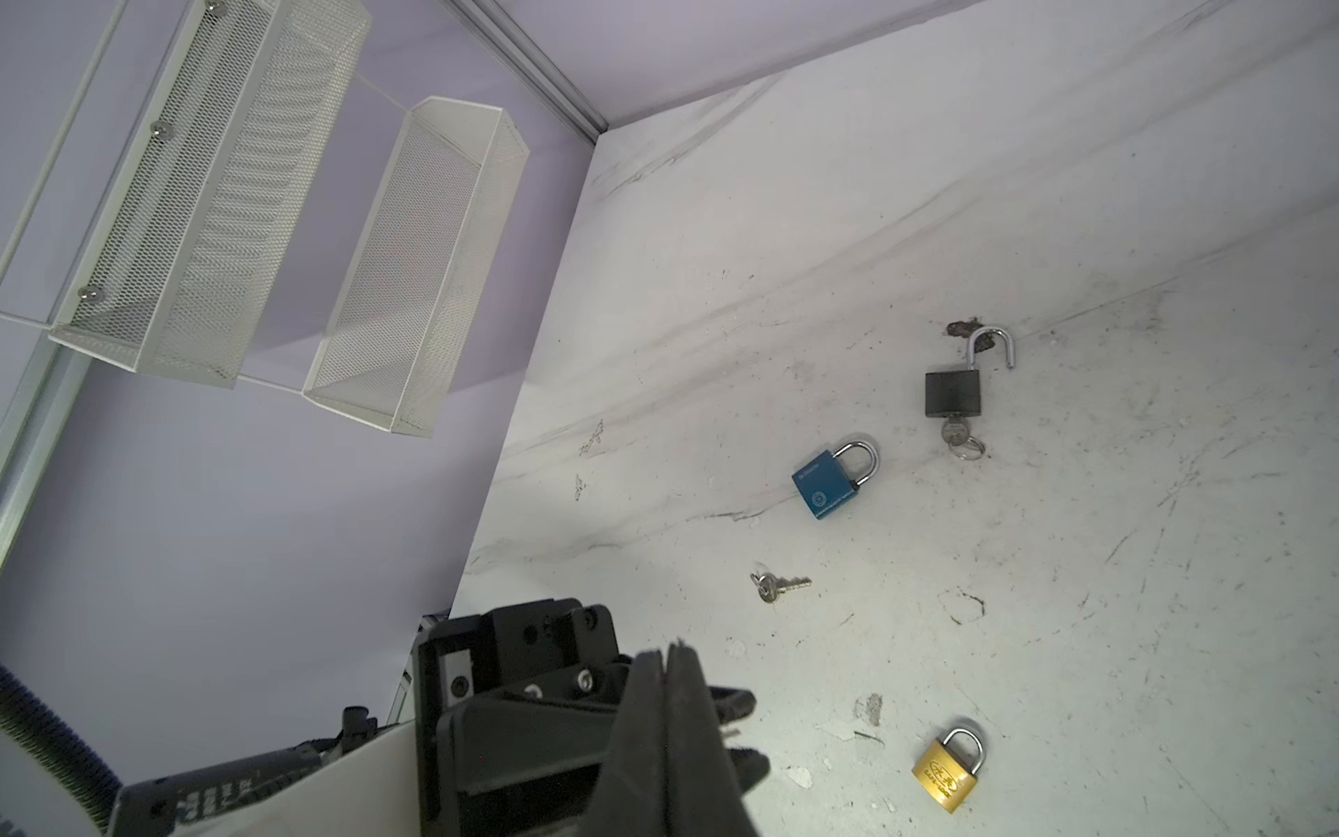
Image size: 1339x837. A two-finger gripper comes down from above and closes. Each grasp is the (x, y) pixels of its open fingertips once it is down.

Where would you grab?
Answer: [[819, 443], [865, 511]]

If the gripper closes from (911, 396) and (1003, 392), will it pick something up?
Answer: Yes

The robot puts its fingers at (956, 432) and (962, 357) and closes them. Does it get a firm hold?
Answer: Yes

